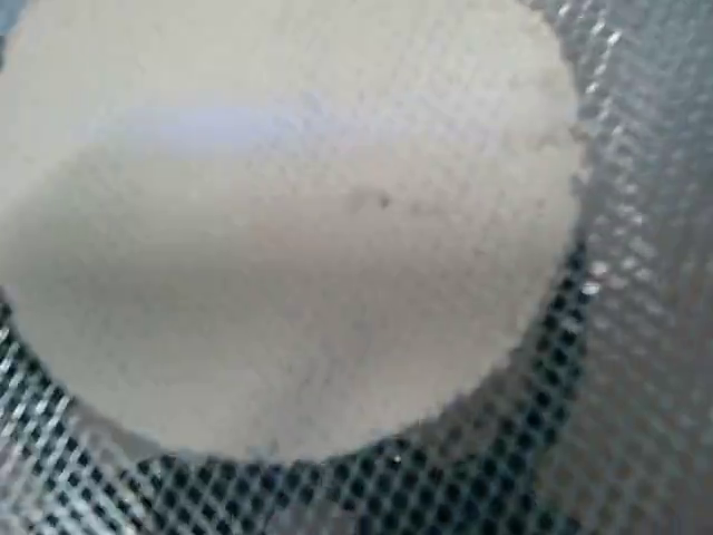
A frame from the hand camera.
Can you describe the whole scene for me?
A pale, off-white round piece with a few small dark marks fills much of the view. Silvery-grey mesh with a diamond-like pattern surrounds it, with dark areas showing through the holes near the bottom. The picture is blurry, and a soft bluish glare crosses the round piece.

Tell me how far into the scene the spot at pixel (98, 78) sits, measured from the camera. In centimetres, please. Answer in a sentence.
The distance from the camera to the spot at pixel (98, 78) is 6.4 cm.

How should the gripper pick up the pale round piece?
Grip it gently by its edge, without snagging the mesh around it.

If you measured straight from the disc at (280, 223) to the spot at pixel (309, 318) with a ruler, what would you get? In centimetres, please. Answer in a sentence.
The direct distance between the disc at (280, 223) and the spot at pixel (309, 318) works out to 1.4 cm.

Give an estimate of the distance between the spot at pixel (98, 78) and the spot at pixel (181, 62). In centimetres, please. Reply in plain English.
Straight-line distance, the spot at pixel (98, 78) to the spot at pixel (181, 62): 1.3 cm.

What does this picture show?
It shows a blurry close-up of a pale round piece against shiny grey mesh.

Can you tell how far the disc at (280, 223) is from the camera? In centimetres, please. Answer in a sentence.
Looking through the camera, the disc at (280, 223) is about 5.9 cm away.

